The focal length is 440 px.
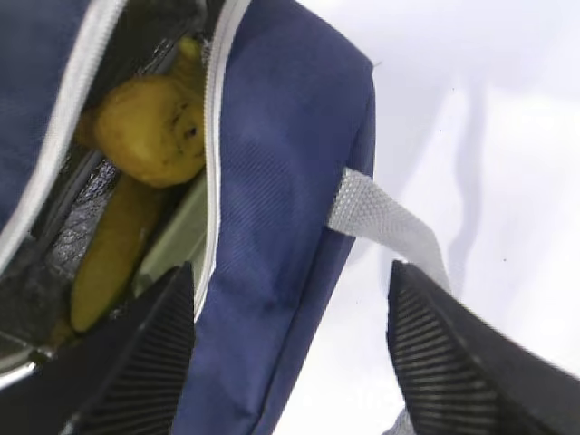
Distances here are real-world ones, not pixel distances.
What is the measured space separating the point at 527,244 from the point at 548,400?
0.850 feet

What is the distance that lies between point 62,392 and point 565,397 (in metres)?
0.07

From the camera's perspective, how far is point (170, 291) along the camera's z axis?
99 millimetres

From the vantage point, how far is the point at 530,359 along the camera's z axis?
76 millimetres

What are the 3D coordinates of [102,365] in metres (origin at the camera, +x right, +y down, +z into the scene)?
(-0.031, 0.027, 0.073)

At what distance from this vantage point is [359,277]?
319 millimetres

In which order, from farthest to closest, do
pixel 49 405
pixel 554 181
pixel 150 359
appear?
1. pixel 554 181
2. pixel 150 359
3. pixel 49 405

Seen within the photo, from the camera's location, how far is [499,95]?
323 mm

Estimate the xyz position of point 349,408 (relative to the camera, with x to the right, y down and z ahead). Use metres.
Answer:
(0.038, 0.139, 0.299)

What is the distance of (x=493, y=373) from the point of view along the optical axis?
0.07 metres

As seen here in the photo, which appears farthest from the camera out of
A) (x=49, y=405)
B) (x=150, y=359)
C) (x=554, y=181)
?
(x=554, y=181)

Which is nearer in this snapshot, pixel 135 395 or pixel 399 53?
pixel 135 395

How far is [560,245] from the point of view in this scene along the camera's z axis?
0.946 feet

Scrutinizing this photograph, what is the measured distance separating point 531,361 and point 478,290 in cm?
23.7

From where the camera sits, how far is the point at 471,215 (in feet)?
1.01

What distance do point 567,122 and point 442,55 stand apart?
0.328ft

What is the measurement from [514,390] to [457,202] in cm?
26.2

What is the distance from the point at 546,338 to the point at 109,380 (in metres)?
0.28

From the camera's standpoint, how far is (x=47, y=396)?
0.209 ft

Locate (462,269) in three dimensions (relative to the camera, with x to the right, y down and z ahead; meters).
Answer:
(0.115, 0.046, 0.301)

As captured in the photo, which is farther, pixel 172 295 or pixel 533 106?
pixel 533 106

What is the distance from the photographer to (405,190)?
0.33 metres

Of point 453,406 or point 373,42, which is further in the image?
point 373,42
